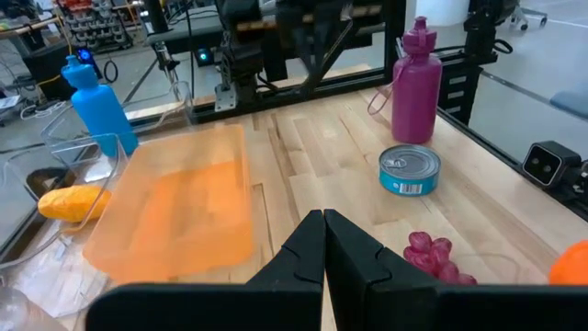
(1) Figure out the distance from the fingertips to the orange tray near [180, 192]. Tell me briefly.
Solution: About 17.3 in.
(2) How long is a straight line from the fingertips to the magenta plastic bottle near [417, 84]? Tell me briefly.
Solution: Around 16.2 in to the magenta plastic bottle near [417, 84].
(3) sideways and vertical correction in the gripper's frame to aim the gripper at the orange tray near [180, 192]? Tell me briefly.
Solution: Move 8.1 in left and 6.0 in down.
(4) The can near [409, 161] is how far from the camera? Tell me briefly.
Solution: That's 16.9 in.
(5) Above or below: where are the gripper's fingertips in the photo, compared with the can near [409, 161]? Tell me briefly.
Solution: In the photo, the gripper's fingertips are below the can near [409, 161].
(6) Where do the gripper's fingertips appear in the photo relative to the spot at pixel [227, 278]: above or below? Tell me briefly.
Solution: The gripper's fingertips appear above the spot at pixel [227, 278] in the photo.
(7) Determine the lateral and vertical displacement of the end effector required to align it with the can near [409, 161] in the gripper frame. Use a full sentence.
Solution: It's 6.0 in right and 3.2 in down in the gripper's frame.
